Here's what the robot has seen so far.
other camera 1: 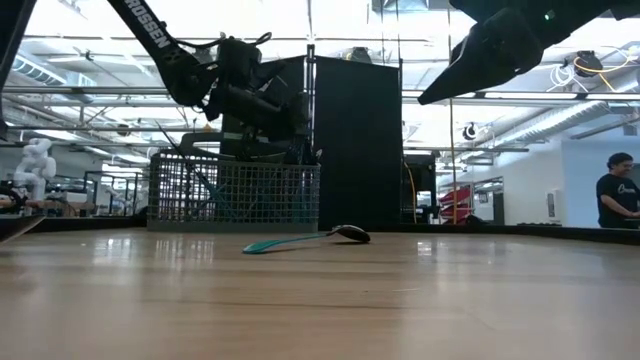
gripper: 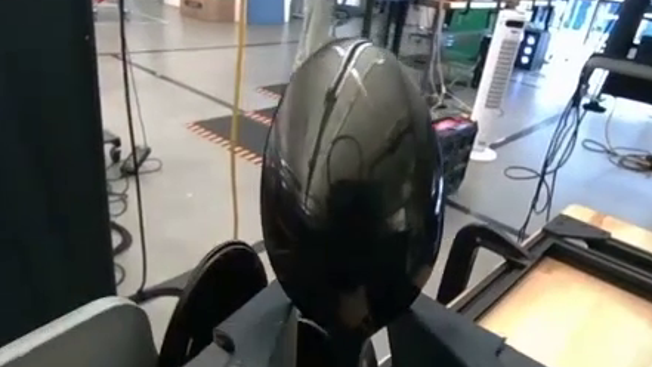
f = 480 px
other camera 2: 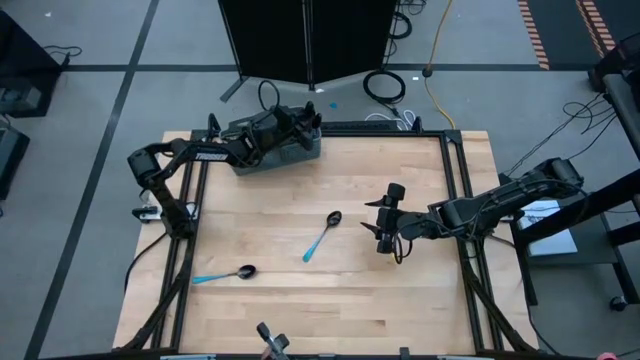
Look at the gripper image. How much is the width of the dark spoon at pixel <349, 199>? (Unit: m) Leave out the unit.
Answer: 0.033
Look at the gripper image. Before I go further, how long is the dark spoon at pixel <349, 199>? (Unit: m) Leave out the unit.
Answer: 0.054
